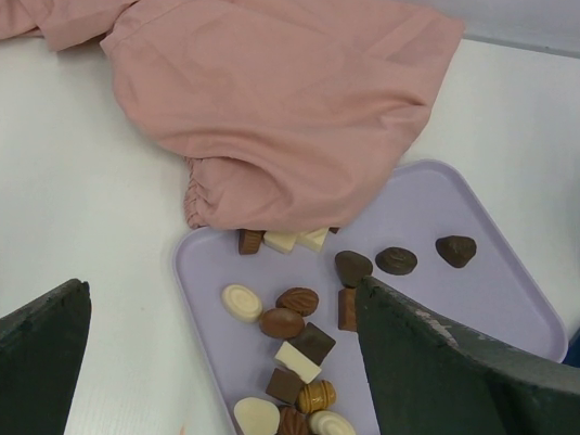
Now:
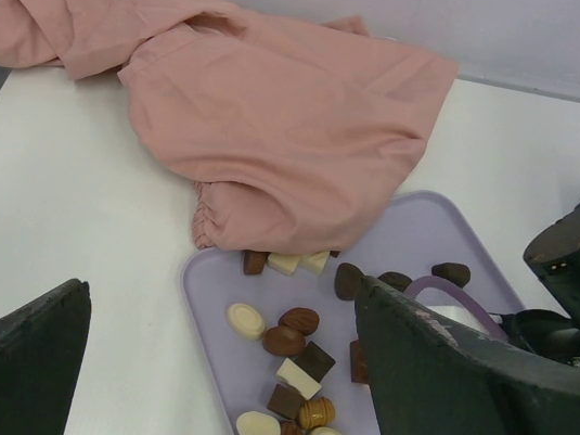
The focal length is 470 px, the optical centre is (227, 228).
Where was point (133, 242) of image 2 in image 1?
[123, 223]
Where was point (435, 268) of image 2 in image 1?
[439, 241]
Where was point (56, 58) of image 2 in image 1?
[36, 27]
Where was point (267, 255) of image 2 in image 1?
[263, 234]
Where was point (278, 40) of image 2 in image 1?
[271, 2]
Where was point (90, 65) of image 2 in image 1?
[72, 35]
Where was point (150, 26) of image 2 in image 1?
out of view
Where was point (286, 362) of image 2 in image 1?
[285, 345]
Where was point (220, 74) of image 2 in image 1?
[210, 40]
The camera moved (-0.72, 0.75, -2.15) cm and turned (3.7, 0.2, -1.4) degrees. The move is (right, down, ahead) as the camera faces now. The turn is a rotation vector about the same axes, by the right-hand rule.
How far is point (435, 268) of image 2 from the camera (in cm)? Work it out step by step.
In image 1: (439, 241)
Lens distortion: small
Without the rotation = (439, 241) rotated by (-3.7, -0.2, 1.4) degrees = (437, 277)
Shift in y = 277 − 268 = 9 px, too small to triangulate
Depth by eye ≈ 46.1 cm
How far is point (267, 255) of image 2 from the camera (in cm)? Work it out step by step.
In image 1: (263, 234)
Lens distortion: small
Without the rotation = (263, 234) rotated by (-3.7, -0.2, 1.4) degrees = (261, 265)
Shift in y = 265 − 255 = 10 px
Pixels from centre = 265 − 228 = 37 px
Depth = (focal length × move down − pixels from centre × move ahead) ÷ shift = (470 × 0.75 − 37 × (-2.15)) ÷ 10 = (352.5 − (-79.55)) ÷ 10 = 432.05 ÷ 10 = 43.2 cm
